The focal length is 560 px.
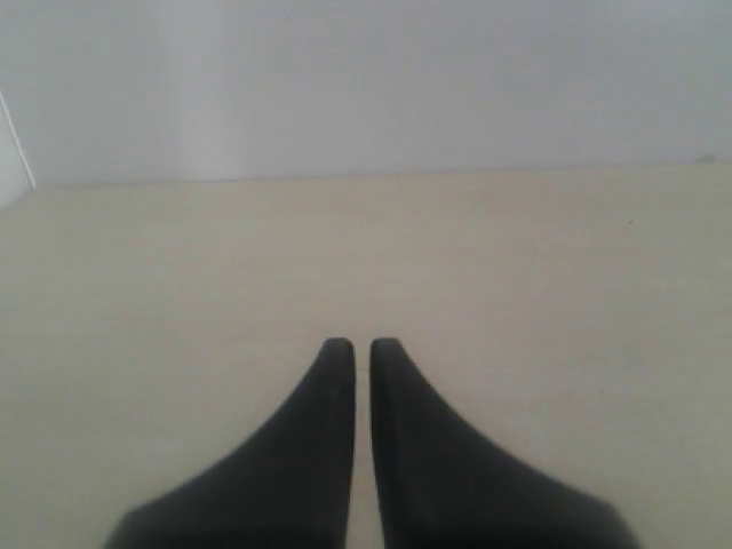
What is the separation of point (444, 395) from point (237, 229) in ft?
1.020

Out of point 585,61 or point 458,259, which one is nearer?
point 458,259

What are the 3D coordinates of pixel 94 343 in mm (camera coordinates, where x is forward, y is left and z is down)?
(432, 205, 72)

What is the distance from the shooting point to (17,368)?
0.412 metres

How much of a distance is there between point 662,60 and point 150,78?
55.3 centimetres

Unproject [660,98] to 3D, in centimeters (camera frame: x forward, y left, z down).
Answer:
(63.0, -32.9, -16.6)

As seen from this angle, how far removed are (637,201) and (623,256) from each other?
11.6 cm

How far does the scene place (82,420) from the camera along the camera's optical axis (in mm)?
366

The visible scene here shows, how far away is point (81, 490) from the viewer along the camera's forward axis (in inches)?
12.61

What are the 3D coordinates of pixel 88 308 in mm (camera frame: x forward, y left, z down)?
(475, 230, 49)

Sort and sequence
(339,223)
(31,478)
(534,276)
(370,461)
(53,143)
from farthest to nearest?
(53,143) → (339,223) → (534,276) → (31,478) → (370,461)

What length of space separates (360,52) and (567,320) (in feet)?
1.196

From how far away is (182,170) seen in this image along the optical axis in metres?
0.684

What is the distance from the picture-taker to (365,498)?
1.013 ft

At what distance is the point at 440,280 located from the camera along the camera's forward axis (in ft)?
1.578

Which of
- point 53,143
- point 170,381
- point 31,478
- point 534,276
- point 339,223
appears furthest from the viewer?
point 53,143

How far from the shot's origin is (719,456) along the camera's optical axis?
0.316 metres

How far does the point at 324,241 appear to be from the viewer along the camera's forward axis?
55.6 centimetres

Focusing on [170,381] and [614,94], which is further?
[614,94]

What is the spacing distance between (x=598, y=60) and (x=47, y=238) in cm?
61.3

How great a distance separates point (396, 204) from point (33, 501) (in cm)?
42.0

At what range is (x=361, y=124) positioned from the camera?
660 millimetres

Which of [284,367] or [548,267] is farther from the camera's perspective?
[548,267]
